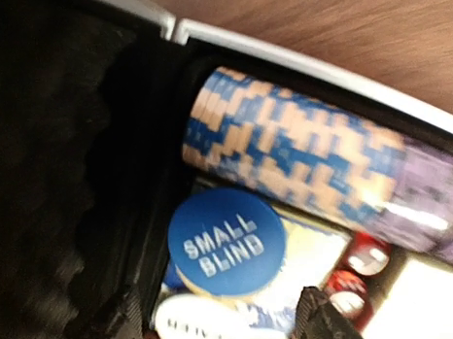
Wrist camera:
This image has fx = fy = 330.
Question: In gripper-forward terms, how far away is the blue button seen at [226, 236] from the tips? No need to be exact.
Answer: 32 millimeters

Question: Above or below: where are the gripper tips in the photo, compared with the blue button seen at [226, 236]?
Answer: below

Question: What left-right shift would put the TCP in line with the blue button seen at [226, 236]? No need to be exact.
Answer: 3 millimeters right

